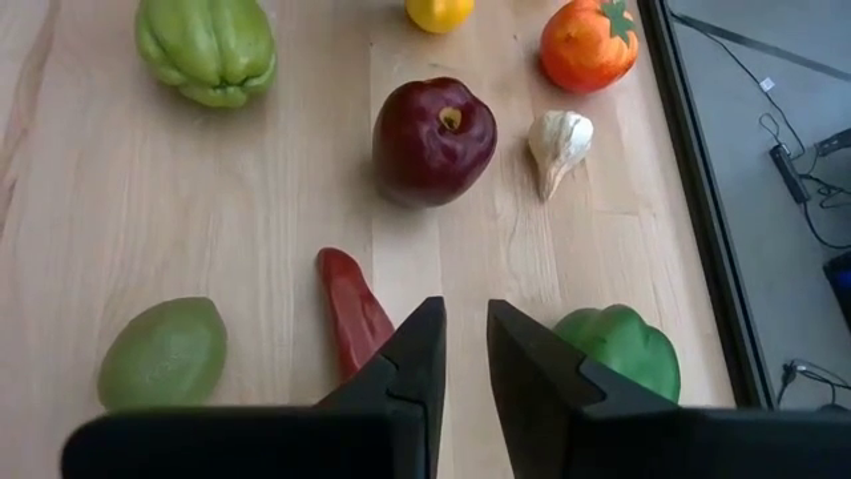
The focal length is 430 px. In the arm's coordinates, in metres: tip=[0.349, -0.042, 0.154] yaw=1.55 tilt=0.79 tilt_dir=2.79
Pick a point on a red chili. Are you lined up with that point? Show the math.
Red chili: pixel (364, 327)
Going straight down, the gripper lands at: (360, 369)
Gap right in the picture ≈ -0.003 m
Gap up in the picture ≈ 0.019 m
Picture right, in the arm's axes = (cos(yaw), sin(yaw)) = (cos(1.55), sin(1.55)) = (0.021, 1.000)
Picture up, in the arm's axes = (-sin(yaw), cos(yaw)) = (-1.000, 0.021)
Move = gap right × picture right + gap up × picture up = -0.003 × (0.021, 1.000) + 0.019 × (-1.000, 0.021) = (-0.019, -0.003) m
New position = tip + move = (0.349, -0.042) + (-0.019, -0.003) = (0.330, -0.045) m
Distance to move = √((-0.019)² + (-0.003)²) = 0.019 m
Lined up (within 0.02 m)? 0.019 < 0.02, so yes
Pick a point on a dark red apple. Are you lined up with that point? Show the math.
Dark red apple: pixel (435, 124)
Going straight down, the gripper lands at: (360, 369)
Gap right in the picture ≈ 0.019 m
Gap up in the picture ≈ 0.120 m
Picture right, in the arm's axes = (cos(yaw), sin(yaw)) = (cos(1.55), sin(1.55)) = (0.021, 1.000)
Picture up, in the arm's axes = (-sin(yaw), cos(yaw)) = (-1.000, 0.021)
Move = gap right × picture right + gap up × picture up = 0.019 × (0.021, 1.000) + 0.120 × (-1.000, 0.021) = (-0.120, 0.022) m
New position = tip + move = (0.349, -0.042) + (-0.120, 0.022) = (0.229, -0.020) m
Distance to move = √((-0.120)² + 0.022²) = 0.122 m
Lined up (within 0.02 m)? 0.122 ≥ 0.02, so no
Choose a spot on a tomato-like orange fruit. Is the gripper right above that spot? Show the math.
Tomato-like orange fruit: pixel (589, 40)
Going straight down, the gripper lands at: (360, 369)
Gap right in the picture ≈ 0.155 m
Gap up in the picture ≈ 0.250 m
Picture right, in the arm's axes = (cos(yaw), sin(yaw)) = (cos(1.55), sin(1.55)) = (0.021, 1.000)
Picture up, in the arm's axes = (-sin(yaw), cos(yaw)) = (-1.000, 0.021)
Move = gap right × picture right + gap up × picture up = 0.155 × (0.021, 1.000) + 0.250 × (-1.000, 0.021) = (-0.247, 0.160) m
New position = tip + move = (0.349, -0.042) + (-0.247, 0.160) = (0.102, 0.118) m
Distance to move = √((-0.247)² + 0.160²) = 0.294 m
Lined up (within 0.02 m)? 0.294 ≥ 0.02, so no
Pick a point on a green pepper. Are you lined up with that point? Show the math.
Green pepper: pixel (609, 333)
Going straight down, the gripper lands at: (360, 369)
Gap right in the picture ≈ 0.133 m
Gap up in the picture ≈ 0.020 m
Picture right, in the arm's axes = (cos(yaw), sin(yaw)) = (cos(1.55), sin(1.55)) = (0.021, 1.000)
Picture up, in the arm's axes = (-sin(yaw), cos(yaw)) = (-1.000, 0.021)
Move = gap right × picture right + gap up × picture up = 0.133 × (0.021, 1.000) + 0.020 × (-1.000, 0.021) = (-0.017, 0.133) m
New position = tip + move = (0.349, -0.042) + (-0.017, 0.133) = (0.332, 0.091) m
Distance to move = √((-0.017)² + 0.133²) = 0.134 m
Lined up (within 0.02 m)? 0.134 ≥ 0.02, so no
